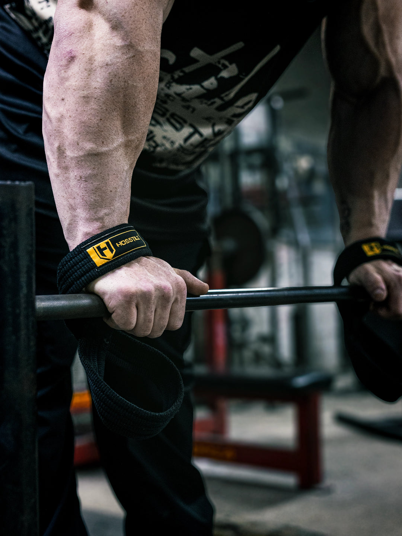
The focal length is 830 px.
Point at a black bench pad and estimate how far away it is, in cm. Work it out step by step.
Pixel: (261, 382)
Opposite edges: (193, 383), (331, 382)
Span in pixels = √((331 - 193)² + (383 - 382)²) = 138 px
Actual span ≈ 44.2 cm
Distance from the camera = focal length · actual span / span in pixels = 830 · 44.2 / 138 = 265.8 cm
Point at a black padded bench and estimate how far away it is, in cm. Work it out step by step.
Pixel: (270, 392)
Opposite edges: (196, 398), (319, 434)
Span in pixels = √((319 - 196)² + (434 - 398)²) = 128 px
Actual span ≈ 40.9 cm
Distance from the camera = focal length · actual span / span in pixels = 830 · 40.9 / 128 = 265.2 cm
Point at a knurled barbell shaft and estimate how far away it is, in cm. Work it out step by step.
Pixel: (199, 302)
Opposite edges: (36, 308), (365, 294)
Span in pixels = √((365 - 36)² + (308 - 294)²) = 329 px
Actual span ≈ 49.2 cm
Distance from the camera = focal length · actual span / span in pixels = 830 · 49.2 / 329 = 124.1 cm
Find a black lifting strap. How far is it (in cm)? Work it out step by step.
Pixel: (117, 353)
Opposite edges: (91, 237), (146, 438)
Span in pixels = √((146 - 91)² + (438 - 237)²) = 208 px
Actual span ≈ 29.1 cm
Distance from the camera = focal length · actual span / span in pixels = 830 · 29.1 / 208 = 116.1 cm
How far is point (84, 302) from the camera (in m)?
1.126
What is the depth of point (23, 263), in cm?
106.6
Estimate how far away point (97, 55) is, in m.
1.171
